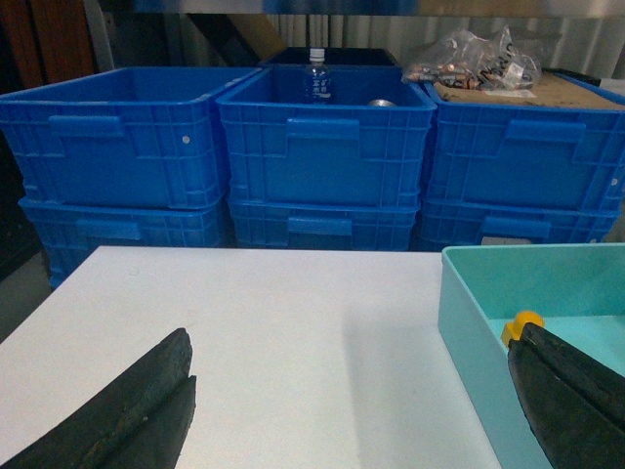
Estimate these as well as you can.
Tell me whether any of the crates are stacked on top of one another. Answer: Yes, they are stacked.
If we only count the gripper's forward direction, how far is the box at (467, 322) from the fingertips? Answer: The box at (467, 322): 202 millimeters.
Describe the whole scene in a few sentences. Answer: Two dark gripper fingers reach over a white tabletop, with a teal open container holding a small yellow-orange object on the right. Behind the table are rows of blue plastic crates, with a bottle and some clear plastic packaging among them.
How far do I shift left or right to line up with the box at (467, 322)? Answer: Roughly 128 millimeters to the right.
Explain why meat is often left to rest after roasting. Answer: Resting lets the juices settle back into the meat so that fewer run out when it is cut.
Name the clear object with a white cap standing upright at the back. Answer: A plastic bottle.
